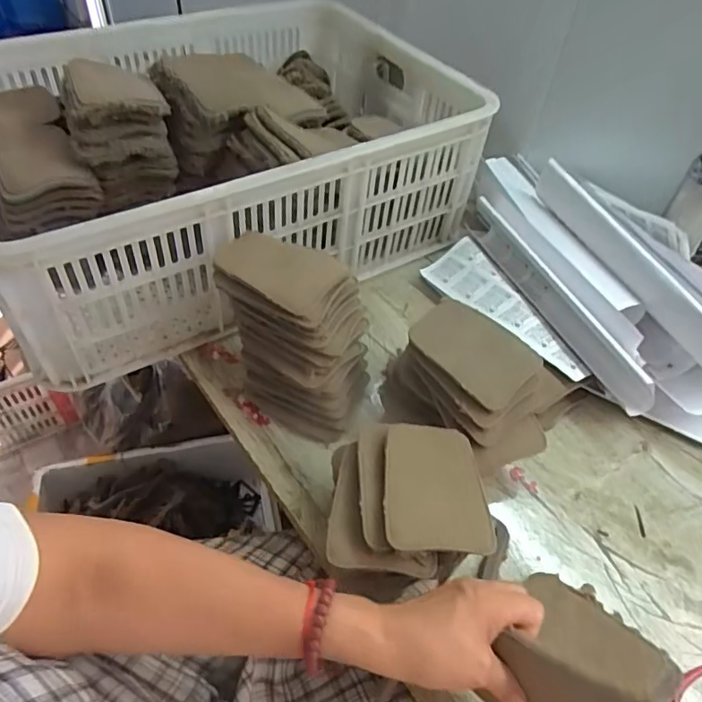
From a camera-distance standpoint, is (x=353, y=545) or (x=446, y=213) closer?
(x=353, y=545)

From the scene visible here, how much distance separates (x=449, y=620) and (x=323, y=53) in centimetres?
90.6

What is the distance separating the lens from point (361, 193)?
0.648 m

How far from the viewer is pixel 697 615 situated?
1.590 ft

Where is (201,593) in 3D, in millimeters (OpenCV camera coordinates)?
(-95, 154, 337)

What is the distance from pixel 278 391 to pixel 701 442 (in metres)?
0.467

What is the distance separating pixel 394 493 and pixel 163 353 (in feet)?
1.127

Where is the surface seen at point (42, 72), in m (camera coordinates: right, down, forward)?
(-0.422, -0.380, 0.750)

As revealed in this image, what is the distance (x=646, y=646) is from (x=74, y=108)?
752 mm

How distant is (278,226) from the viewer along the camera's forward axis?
0.608 m

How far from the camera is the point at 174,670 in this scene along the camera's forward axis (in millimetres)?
441

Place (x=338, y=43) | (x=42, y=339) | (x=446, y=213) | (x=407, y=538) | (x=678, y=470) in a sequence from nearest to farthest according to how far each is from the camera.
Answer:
(x=407, y=538)
(x=42, y=339)
(x=678, y=470)
(x=446, y=213)
(x=338, y=43)

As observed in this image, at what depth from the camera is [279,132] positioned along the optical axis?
63.2 centimetres

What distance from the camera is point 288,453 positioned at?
0.564m

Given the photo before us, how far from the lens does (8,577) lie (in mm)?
263

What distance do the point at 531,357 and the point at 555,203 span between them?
0.308m

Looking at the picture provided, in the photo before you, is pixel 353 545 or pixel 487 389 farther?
pixel 487 389

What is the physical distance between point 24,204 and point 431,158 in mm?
470

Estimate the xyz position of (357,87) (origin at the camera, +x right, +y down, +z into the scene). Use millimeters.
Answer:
(10, -447, 960)

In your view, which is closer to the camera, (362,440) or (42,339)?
(362,440)

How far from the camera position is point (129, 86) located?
0.670 metres

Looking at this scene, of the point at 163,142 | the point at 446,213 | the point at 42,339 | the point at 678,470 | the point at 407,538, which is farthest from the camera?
the point at 446,213

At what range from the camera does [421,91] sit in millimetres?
808
